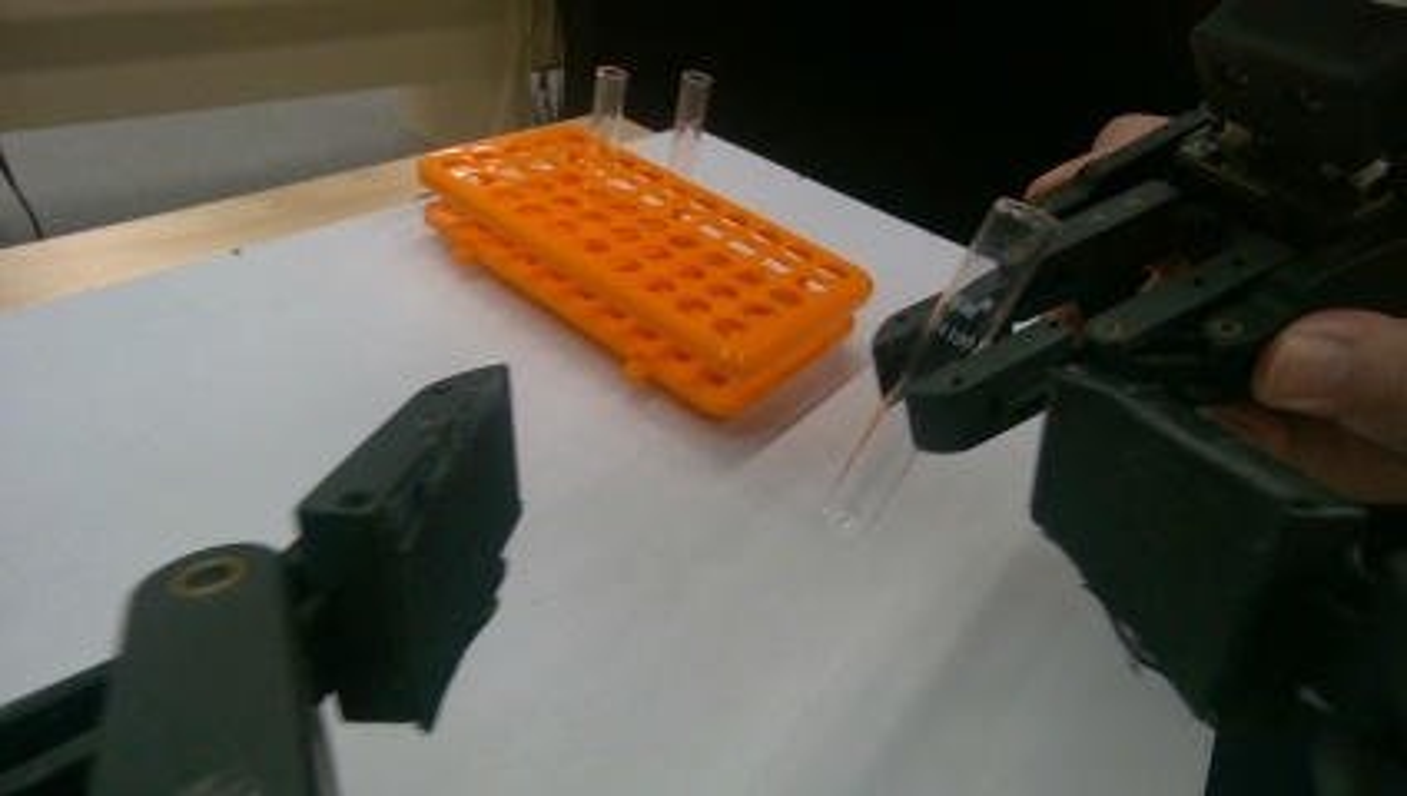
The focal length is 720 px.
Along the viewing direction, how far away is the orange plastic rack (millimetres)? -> 339
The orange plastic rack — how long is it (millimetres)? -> 248
